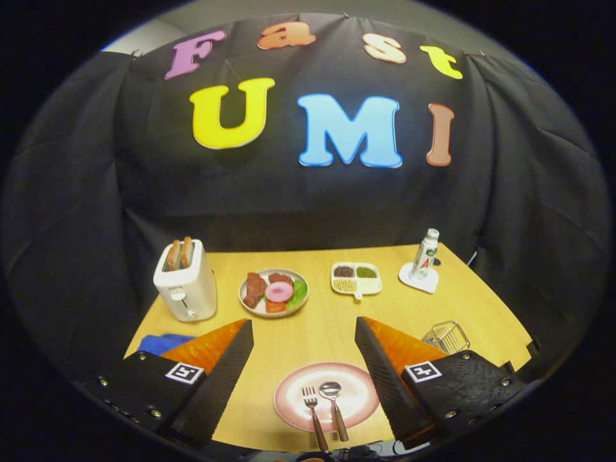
For this image, determine the depth of the spot at (156,255). 72.8 centimetres from the camera.
Tell me: the spot at (184,225) or the white toaster at (185,282), which is nearer the camera? The white toaster at (185,282) is closer to the camera.
How far is the spot at (194,143) beyond the spot at (314,333) as seen from the camera? The spot at (194,143) is 12.9 centimetres farther back.
Which object has the greater depth, the spot at (402,296) or the spot at (399,239)? The spot at (399,239), it's more distant.
Tell me how far into the scene the spot at (428,242) sits, measured from the camera. Roughly 57.1 centimetres from the viewpoint.
Could you tell me how far apart the spot at (399,239) and the white toaster at (185,282) really are? The distance is about 79.5 centimetres.
Please give distance of the spot at (428,242) from the spot at (314,333). Close to 45.8 centimetres.
